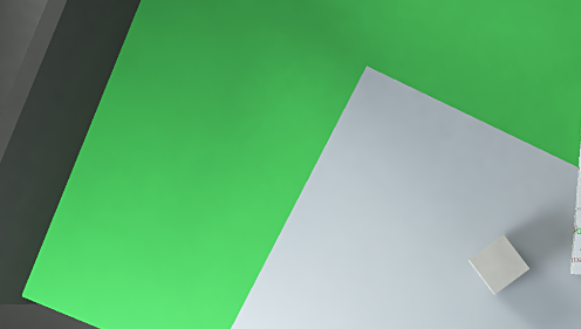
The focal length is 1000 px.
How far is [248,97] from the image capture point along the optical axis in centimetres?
120.9

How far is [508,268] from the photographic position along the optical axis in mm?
1088

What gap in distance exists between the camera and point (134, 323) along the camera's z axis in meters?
1.196

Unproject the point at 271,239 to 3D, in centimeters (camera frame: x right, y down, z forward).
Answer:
(-2.3, 8.8, 118.3)

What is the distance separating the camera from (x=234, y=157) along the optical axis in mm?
1202

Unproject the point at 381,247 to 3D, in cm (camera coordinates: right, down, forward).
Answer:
(10.5, 9.6, 116.0)

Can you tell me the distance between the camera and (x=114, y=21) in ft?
3.918

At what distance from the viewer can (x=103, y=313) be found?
1.203 meters

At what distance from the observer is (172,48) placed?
4.043 feet

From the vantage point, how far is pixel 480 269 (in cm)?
109.3

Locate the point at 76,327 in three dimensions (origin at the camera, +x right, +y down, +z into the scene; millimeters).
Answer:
(-406, 310, 1930)

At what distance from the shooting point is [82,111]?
47.24 inches
